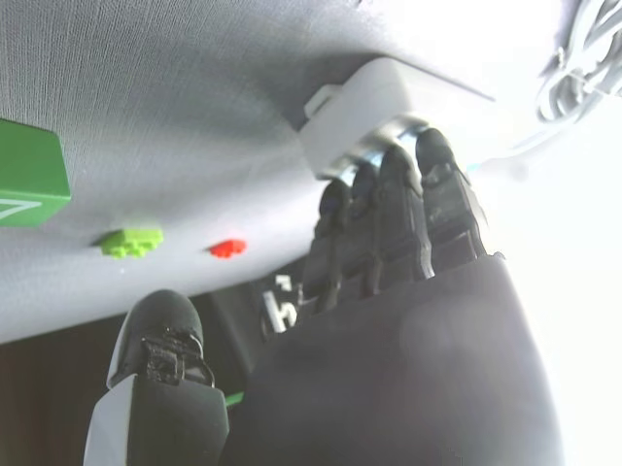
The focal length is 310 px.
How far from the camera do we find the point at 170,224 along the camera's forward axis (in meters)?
0.256

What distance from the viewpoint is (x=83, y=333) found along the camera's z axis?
0.551 metres

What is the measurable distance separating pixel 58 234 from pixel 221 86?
0.525 ft

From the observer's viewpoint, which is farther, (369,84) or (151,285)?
(151,285)

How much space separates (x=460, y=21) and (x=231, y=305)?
2.305ft

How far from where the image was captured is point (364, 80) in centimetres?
14.9

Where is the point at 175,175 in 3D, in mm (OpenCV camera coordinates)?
(-90, -39, 185)

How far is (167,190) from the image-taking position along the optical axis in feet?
0.656

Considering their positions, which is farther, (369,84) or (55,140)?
(369,84)

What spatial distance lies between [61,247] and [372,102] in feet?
0.773

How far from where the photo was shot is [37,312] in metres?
0.372

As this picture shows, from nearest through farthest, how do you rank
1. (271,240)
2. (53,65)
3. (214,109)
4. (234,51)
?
(53,65) < (234,51) < (214,109) < (271,240)

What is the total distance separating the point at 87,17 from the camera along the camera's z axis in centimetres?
8.6

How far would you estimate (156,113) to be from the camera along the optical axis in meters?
0.132

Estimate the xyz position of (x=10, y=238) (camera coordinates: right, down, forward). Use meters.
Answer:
(-0.192, -0.002, 0.185)

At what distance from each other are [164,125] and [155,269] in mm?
279

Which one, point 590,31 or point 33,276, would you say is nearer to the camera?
point 590,31

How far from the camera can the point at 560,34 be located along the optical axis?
18.1cm

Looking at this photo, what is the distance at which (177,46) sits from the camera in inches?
4.16

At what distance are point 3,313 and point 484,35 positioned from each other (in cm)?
49.9

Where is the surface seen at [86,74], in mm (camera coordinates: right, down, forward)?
(-81, -56, 103)

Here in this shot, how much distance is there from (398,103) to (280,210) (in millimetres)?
203

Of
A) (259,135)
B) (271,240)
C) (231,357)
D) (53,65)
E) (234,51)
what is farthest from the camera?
(231,357)
